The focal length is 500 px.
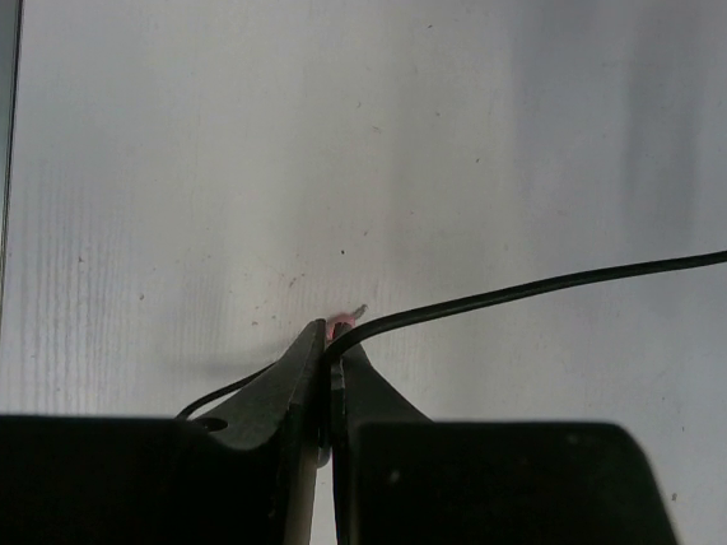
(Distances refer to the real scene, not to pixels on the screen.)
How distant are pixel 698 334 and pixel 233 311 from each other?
37.1 cm

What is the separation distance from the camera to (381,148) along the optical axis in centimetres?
32.4

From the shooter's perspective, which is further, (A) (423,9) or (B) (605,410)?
(B) (605,410)

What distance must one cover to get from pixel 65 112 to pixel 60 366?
13.9cm

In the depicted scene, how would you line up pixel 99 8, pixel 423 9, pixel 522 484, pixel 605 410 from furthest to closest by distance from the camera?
pixel 605 410, pixel 423 9, pixel 99 8, pixel 522 484

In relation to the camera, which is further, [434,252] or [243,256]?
[434,252]

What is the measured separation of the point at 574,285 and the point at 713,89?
0.209m

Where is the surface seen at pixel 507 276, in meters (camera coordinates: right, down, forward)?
(0.101, 0.003, 0.355)

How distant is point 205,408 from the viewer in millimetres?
292

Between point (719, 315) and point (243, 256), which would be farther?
point (719, 315)

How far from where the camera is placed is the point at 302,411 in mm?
82

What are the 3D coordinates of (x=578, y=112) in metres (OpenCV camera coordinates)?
(0.159, -0.118, 0.372)

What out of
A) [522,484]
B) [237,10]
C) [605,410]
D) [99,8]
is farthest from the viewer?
[605,410]

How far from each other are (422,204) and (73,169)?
209mm

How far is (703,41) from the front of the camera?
408mm

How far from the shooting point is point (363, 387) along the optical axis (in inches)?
3.73

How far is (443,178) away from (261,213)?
0.125 metres

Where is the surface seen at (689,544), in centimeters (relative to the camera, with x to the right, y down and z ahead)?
(27.0, 22.5, 41.2)

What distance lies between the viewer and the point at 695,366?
0.411 m

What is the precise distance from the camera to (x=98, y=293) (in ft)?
0.898

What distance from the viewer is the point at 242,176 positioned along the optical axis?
0.976 ft

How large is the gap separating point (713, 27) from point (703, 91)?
0.053 meters

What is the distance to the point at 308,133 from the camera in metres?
0.310
